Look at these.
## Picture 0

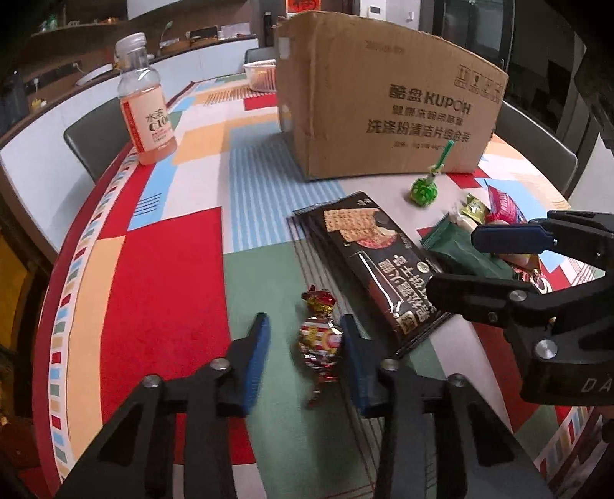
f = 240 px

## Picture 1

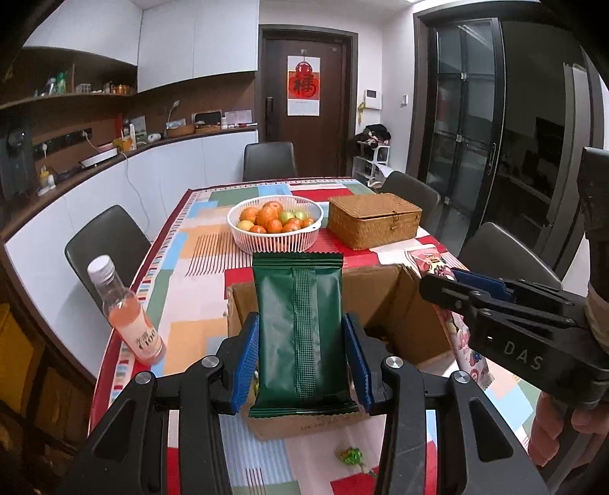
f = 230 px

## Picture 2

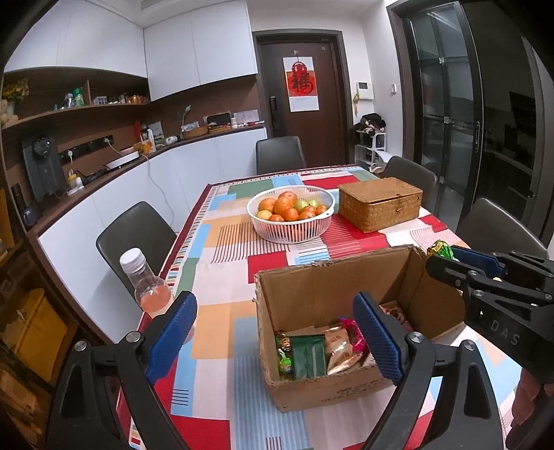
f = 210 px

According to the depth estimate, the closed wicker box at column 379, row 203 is 51.9 cm from the camera.
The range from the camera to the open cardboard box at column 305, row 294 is 28.8 cm.
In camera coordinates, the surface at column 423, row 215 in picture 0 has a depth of 18.6 cm.
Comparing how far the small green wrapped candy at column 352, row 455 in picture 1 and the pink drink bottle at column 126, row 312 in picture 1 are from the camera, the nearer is the small green wrapped candy.
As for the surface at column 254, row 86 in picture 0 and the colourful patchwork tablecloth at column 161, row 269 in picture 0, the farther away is the surface at column 254, row 86 in picture 0.
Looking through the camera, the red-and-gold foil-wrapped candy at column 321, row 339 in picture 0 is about 11.0 cm away.
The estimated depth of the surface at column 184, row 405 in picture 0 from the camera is 6.3 cm.
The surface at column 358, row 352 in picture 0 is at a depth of 8.9 cm.
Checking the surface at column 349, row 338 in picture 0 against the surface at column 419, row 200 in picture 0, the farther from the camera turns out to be the surface at column 419, row 200 in picture 0.
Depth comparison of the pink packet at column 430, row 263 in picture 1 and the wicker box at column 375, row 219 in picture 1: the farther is the wicker box.
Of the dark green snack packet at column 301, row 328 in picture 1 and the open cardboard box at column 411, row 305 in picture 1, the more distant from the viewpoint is the open cardboard box.
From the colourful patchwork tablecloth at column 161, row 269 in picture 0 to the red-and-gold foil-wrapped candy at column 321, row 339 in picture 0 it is 12.5 cm.
